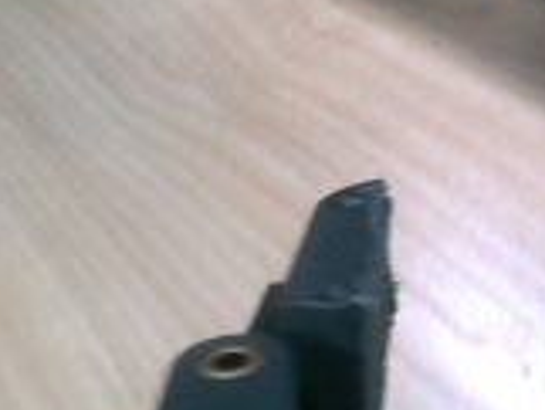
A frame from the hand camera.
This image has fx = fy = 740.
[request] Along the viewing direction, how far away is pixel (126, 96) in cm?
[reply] around 29.5 cm
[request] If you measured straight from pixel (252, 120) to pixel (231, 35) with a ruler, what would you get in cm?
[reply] around 5.0 cm
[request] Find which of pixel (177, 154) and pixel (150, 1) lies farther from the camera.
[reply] pixel (150, 1)
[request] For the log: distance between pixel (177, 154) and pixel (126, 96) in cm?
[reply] around 4.4 cm
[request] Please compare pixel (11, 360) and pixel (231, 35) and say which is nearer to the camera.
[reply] pixel (11, 360)
